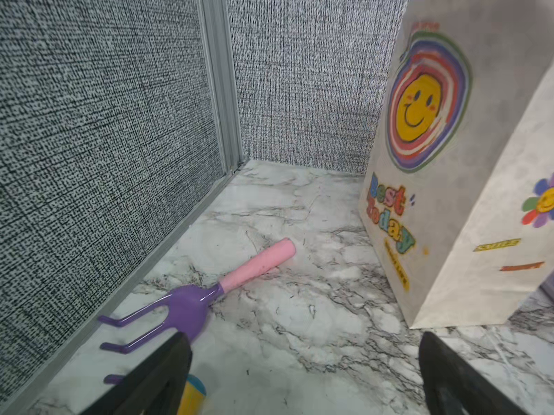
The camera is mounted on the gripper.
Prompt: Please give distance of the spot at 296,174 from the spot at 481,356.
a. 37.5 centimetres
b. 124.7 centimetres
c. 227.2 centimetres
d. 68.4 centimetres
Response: a.

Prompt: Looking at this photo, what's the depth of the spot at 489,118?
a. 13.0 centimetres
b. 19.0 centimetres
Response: a.

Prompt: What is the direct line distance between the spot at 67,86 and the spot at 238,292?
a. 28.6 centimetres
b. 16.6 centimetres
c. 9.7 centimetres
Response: a.

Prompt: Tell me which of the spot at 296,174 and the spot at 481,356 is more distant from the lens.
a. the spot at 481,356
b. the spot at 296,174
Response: b.

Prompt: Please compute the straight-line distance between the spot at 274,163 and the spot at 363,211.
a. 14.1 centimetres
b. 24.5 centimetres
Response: b.

